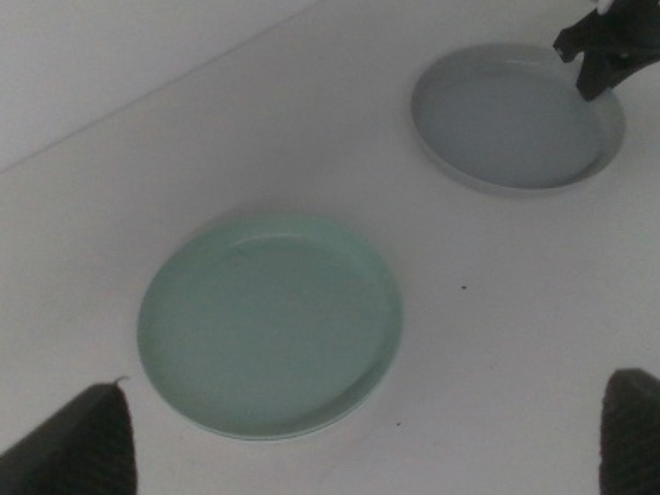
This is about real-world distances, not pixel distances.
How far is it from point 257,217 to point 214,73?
0.205 meters

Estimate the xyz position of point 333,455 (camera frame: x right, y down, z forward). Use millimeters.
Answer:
(2, 138, 512)

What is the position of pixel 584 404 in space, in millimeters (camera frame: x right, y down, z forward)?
(175, 108, 528)

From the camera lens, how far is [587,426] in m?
0.519

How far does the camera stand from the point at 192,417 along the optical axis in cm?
51.2

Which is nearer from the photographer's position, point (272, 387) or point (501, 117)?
point (272, 387)

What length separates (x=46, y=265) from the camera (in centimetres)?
61.9

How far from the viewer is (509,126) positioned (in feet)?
2.228

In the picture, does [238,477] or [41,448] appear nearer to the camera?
[41,448]

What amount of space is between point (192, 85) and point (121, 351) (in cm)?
29.3

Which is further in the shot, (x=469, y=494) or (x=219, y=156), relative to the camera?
(x=219, y=156)

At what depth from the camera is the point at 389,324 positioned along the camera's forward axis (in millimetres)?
562

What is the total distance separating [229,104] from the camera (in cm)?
72.9

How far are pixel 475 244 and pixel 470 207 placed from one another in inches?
1.51

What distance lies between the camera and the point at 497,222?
2.049 feet

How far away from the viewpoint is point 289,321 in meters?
0.576

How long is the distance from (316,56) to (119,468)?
68.8 cm

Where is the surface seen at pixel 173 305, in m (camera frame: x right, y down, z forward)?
(-0.118, 0.044, 0.586)

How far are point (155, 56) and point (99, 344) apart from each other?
0.278 metres

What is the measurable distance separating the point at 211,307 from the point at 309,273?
0.080m

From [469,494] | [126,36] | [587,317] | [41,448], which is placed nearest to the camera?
[41,448]

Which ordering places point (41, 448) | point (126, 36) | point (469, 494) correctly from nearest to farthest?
point (41, 448), point (469, 494), point (126, 36)

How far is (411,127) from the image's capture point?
2.276 feet
